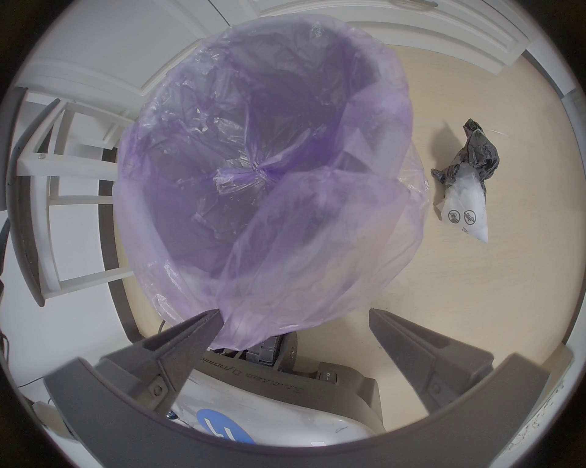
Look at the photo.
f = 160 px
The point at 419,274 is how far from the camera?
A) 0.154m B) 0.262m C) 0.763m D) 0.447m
B) 0.262m
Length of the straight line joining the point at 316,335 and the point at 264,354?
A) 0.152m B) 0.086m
A) 0.152m
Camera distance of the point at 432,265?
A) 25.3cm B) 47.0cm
A) 25.3cm
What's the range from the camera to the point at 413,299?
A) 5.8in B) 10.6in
B) 10.6in
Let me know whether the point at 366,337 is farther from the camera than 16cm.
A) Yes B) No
A) Yes
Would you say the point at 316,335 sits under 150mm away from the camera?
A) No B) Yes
A) No
